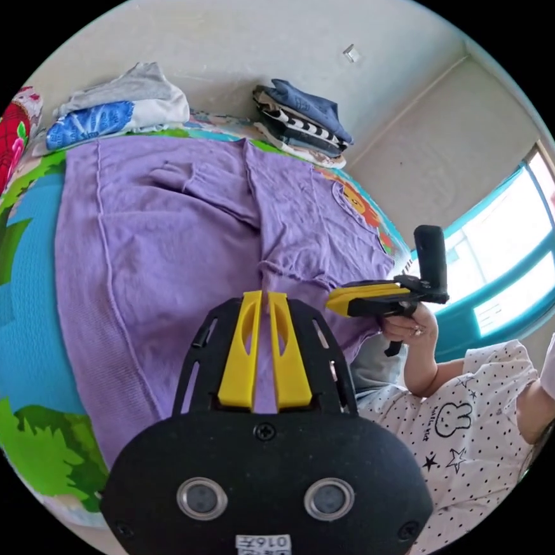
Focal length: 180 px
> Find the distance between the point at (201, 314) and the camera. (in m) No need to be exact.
I'd estimate 0.19 meters.
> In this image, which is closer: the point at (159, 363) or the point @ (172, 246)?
Should be the point at (159, 363).
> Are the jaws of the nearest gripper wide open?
No, its two jaws are nearly closed together.
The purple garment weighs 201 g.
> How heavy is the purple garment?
201 g
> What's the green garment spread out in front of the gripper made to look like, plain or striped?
Plain, but it's purple, not green.
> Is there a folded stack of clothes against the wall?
Yes, folded clothes are stacked by the wall.
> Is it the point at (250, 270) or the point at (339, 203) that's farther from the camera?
The point at (339, 203), by depth.
